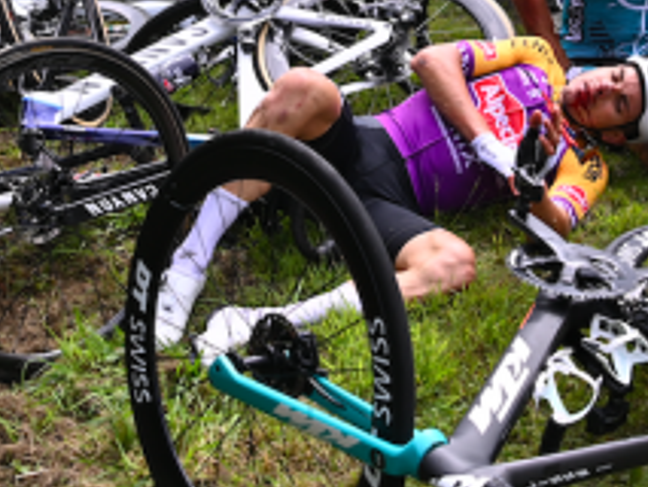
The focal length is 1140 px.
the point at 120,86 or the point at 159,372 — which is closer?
the point at 159,372

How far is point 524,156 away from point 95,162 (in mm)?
1938

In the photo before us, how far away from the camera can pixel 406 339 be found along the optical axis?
198cm

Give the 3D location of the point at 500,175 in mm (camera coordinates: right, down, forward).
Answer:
(602, -233, 3821)

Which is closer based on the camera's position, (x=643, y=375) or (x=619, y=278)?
(x=619, y=278)

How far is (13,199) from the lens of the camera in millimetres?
3688

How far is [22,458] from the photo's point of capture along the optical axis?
10.2 feet

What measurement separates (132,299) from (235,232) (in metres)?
1.09

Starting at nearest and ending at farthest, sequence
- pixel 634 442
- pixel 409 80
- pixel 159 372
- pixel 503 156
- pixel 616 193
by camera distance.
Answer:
1. pixel 634 442
2. pixel 159 372
3. pixel 503 156
4. pixel 616 193
5. pixel 409 80

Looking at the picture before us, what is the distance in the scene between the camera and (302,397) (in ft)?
7.77

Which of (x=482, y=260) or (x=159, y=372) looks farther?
(x=482, y=260)

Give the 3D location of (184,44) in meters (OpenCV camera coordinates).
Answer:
(-0.60, -0.87, 5.05)

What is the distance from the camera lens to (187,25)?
533 cm

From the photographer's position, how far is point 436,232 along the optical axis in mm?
3598

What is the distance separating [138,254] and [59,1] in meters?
3.41

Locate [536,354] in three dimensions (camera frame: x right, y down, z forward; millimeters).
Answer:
(449, 234, 2367)

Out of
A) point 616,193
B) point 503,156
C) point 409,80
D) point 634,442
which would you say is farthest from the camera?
point 409,80

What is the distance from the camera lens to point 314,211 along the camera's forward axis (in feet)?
6.80

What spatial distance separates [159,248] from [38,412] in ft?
3.39

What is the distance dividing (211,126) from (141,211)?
3.29ft

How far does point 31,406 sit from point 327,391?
1.30 meters

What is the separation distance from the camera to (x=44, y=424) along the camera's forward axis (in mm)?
3215

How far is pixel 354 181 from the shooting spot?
150 inches
